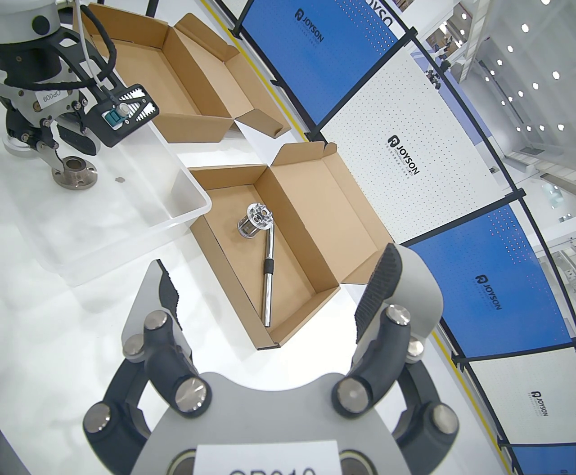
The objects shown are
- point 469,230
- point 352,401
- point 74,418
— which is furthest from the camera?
point 469,230

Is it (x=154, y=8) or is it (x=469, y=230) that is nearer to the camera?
(x=154, y=8)

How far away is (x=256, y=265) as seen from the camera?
0.418 metres

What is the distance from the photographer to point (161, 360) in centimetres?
6.7

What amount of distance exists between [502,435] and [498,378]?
818 millimetres

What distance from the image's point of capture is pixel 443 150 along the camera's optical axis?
63.42 inches

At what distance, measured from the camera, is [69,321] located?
23.2 cm

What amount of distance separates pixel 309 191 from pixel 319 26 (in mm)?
1982

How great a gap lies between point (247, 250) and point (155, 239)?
0.565ft

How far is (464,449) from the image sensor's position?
4.842 ft

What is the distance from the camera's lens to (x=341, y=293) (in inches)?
21.06

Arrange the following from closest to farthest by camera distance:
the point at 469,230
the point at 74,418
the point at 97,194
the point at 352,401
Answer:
the point at 352,401, the point at 74,418, the point at 97,194, the point at 469,230

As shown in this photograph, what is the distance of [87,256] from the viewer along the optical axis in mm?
201

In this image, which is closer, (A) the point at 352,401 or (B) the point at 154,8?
(A) the point at 352,401

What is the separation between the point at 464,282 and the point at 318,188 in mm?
2002

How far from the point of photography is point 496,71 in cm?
358.5

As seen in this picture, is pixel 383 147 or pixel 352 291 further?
pixel 383 147

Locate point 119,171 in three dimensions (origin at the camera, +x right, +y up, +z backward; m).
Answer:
(-0.262, 0.102, -0.339)

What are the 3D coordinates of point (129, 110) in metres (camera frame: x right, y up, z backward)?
(-0.154, 0.125, -0.208)

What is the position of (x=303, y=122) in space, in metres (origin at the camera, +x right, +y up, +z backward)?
(0.216, 1.145, -2.175)

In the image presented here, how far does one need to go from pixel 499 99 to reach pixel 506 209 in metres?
4.149

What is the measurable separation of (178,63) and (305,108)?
178.2 cm

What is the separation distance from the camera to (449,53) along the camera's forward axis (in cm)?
359.2
